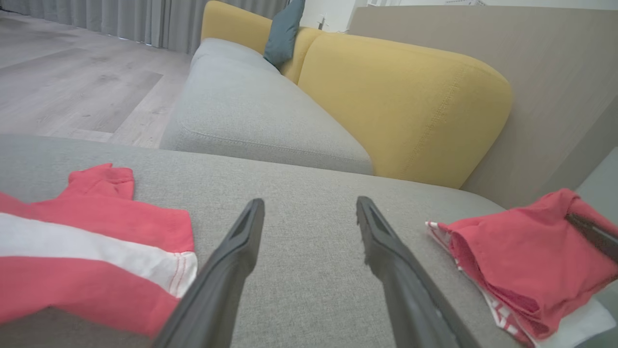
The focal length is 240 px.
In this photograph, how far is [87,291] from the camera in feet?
0.356

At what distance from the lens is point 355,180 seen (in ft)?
1.431

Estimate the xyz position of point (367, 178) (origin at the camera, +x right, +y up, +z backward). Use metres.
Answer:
(0.115, 0.012, -0.468)

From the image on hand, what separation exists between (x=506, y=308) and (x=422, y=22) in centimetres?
124.6

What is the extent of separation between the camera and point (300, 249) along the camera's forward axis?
9.24 inches

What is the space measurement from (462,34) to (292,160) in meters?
0.874

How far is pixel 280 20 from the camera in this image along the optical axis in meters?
1.720

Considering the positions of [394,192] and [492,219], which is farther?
[394,192]

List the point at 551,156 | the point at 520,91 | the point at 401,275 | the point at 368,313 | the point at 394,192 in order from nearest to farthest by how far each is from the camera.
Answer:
1. the point at 401,275
2. the point at 368,313
3. the point at 394,192
4. the point at 551,156
5. the point at 520,91

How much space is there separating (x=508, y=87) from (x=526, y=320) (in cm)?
68.3

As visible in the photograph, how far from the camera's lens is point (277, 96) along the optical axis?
82.1 cm

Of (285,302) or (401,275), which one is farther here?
(285,302)

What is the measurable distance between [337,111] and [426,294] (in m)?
1.018

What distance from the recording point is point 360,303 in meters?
0.205

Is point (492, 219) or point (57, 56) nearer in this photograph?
point (492, 219)

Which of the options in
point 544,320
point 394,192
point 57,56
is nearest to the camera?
point 544,320

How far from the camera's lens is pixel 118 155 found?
11.57 inches

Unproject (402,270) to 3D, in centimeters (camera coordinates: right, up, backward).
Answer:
(2.7, -2.5, -6.9)

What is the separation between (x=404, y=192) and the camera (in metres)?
0.452

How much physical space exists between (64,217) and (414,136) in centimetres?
69.6

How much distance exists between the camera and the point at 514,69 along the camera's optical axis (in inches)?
27.97

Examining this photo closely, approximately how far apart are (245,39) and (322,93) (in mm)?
1725

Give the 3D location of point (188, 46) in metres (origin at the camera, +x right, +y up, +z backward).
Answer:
(-1.556, 1.778, -2.976)
